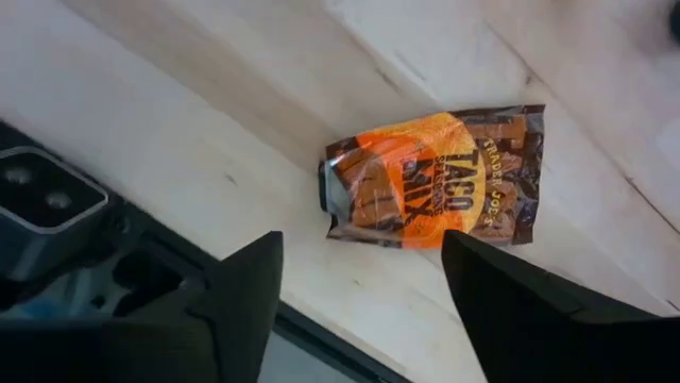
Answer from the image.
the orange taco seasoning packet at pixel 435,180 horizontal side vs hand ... Right
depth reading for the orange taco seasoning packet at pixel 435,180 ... 18.6cm
